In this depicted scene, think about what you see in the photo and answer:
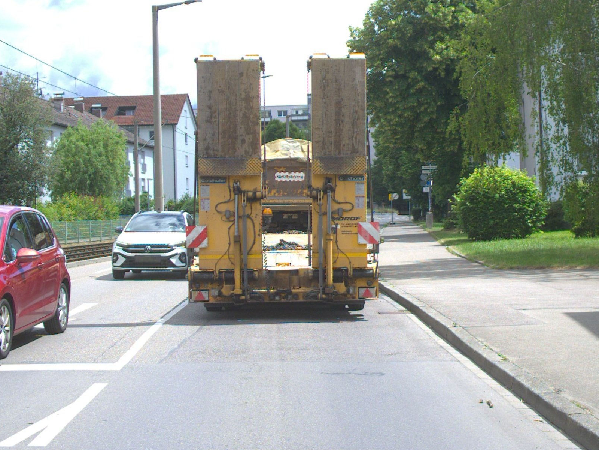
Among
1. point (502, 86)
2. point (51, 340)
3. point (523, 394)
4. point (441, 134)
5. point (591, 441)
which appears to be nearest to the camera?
point (591, 441)

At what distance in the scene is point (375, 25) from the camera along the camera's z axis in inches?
2494

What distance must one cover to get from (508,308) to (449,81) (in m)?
46.6

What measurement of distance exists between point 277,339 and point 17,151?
51556 millimetres

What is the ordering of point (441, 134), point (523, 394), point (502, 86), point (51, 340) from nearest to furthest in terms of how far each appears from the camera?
point (523, 394)
point (51, 340)
point (502, 86)
point (441, 134)

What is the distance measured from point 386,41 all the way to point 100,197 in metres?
22.4

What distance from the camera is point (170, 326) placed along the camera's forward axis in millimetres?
17073

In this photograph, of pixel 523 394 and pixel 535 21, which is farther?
pixel 535 21

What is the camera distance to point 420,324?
56.8 ft

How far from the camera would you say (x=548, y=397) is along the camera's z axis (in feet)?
33.2

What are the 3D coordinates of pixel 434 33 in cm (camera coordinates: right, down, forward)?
(692, -978, 6590)

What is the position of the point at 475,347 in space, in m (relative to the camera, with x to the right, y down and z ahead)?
(1.88, 1.29, 13.70)

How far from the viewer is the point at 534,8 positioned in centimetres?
2788

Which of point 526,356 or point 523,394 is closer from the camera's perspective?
point 523,394

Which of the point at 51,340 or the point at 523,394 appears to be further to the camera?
the point at 51,340

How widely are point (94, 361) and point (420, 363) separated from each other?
338 centimetres

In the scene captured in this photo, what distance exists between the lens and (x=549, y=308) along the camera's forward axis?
17834 mm

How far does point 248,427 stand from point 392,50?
2184 inches

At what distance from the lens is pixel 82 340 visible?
50.8 feet

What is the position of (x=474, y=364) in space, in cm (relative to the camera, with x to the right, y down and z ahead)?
(179, 142, 1312)

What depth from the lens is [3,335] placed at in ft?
42.5

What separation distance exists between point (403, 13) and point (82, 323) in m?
51.5

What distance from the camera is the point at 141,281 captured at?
28963 millimetres
